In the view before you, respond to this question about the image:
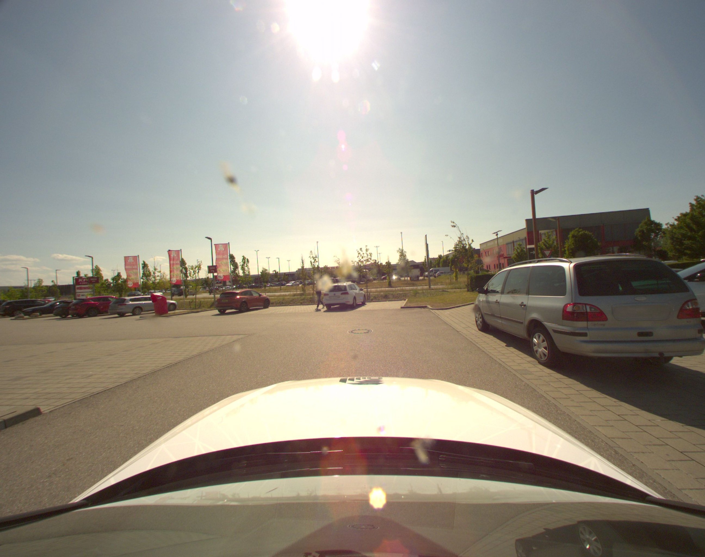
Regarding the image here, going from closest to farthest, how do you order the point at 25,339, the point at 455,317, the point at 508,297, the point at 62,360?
the point at 508,297, the point at 62,360, the point at 455,317, the point at 25,339

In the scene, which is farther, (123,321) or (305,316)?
(123,321)

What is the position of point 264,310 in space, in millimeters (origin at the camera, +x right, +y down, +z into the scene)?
(-6034, 2173, 17148)

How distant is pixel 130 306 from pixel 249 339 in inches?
747

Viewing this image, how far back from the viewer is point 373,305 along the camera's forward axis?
53.5ft

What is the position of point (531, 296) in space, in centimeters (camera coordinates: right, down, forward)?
(306, 34, 464)

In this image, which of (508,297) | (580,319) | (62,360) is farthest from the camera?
(62,360)

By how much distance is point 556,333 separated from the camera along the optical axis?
395 centimetres

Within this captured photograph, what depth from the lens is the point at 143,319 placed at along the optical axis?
1629 centimetres

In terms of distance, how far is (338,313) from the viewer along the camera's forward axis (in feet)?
42.4

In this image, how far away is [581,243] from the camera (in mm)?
46375

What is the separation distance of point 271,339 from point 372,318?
14.5 ft

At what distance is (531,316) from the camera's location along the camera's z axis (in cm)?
451

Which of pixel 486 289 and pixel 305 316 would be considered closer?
pixel 486 289

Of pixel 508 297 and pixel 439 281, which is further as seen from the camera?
pixel 439 281

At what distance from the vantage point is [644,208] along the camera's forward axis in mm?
53580

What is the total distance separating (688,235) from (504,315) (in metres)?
27.0

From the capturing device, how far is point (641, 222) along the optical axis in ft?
176

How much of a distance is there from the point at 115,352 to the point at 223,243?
78.3 ft

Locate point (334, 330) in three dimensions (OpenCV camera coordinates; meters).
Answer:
(-0.69, 1.62, 8.10)

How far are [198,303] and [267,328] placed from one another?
28916mm

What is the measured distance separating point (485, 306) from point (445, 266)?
71.2 m

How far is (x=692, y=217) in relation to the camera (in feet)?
65.3
